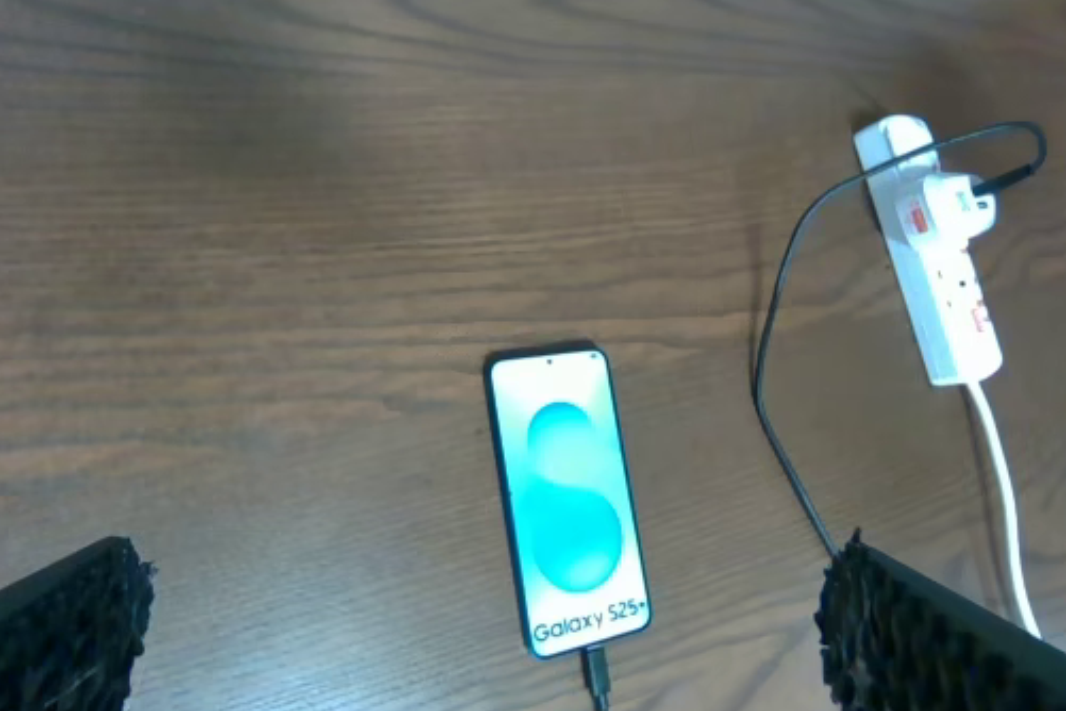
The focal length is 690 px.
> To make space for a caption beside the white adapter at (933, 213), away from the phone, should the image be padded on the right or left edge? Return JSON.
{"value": "right"}
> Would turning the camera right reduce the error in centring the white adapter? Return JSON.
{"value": "yes"}
